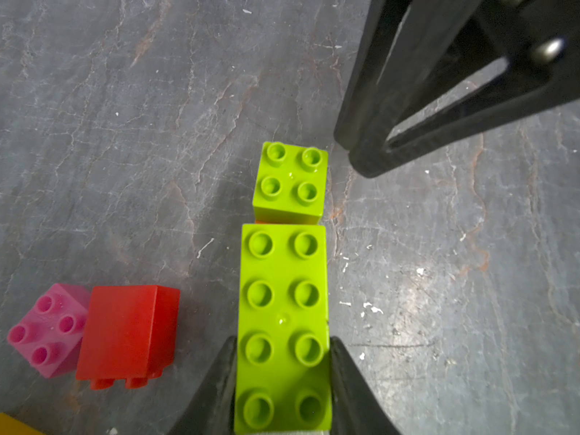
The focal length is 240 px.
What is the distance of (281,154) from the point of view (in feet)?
0.38

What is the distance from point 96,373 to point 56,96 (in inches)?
7.81

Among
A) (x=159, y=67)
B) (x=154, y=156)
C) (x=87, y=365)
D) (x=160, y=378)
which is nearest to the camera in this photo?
(x=87, y=365)

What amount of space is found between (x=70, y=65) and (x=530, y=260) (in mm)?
371

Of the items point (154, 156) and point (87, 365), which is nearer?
point (87, 365)

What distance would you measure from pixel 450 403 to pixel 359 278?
3.13 inches

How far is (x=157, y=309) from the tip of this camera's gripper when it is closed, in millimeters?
68

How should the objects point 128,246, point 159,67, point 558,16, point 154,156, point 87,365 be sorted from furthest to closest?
1. point 159,67
2. point 154,156
3. point 128,246
4. point 87,365
5. point 558,16

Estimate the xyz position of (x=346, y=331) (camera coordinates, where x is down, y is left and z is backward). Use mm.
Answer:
(65, -34, -148)

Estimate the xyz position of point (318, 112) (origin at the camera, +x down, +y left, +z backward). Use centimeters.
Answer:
(-7.8, -2.2, -19.5)

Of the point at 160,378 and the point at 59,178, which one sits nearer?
the point at 160,378

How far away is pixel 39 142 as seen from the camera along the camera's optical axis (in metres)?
0.17

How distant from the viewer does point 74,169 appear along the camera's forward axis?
169 mm

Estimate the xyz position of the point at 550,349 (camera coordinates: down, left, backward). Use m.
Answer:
(0.075, -0.158, -0.152)

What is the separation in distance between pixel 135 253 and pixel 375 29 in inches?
6.79

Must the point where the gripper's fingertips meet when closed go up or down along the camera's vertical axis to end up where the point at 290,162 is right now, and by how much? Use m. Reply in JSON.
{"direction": "up", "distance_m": 0.075}

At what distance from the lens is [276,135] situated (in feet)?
0.61

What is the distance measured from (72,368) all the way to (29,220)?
0.10 meters

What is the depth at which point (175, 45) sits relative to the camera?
0.21 m

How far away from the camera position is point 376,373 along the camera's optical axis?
0.14 m

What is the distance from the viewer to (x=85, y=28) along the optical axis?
8.18 inches

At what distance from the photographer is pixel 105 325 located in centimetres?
11.3

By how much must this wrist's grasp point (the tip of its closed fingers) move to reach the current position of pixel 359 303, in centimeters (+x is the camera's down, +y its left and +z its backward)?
(-0.1, -4.6, -5.8)

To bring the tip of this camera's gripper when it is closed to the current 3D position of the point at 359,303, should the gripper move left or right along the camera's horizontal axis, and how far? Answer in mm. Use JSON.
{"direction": "right", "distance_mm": 46}

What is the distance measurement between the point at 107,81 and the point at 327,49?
0.18 metres

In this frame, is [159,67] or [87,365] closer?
[87,365]

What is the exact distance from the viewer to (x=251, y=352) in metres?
0.08
